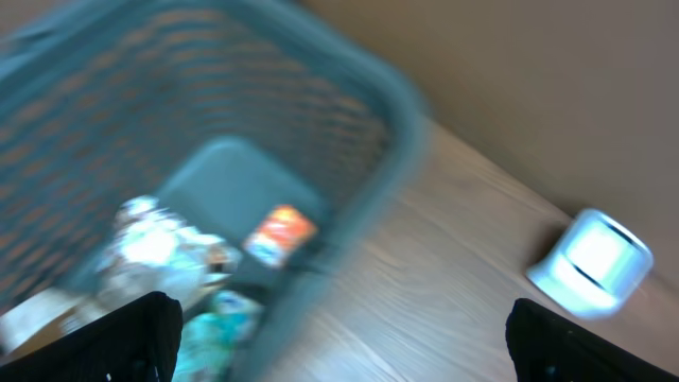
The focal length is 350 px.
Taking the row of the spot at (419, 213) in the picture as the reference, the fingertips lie below it.
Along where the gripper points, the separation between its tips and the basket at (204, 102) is 0.380 m.
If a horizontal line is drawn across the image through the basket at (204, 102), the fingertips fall below it.
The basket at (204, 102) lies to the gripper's left.
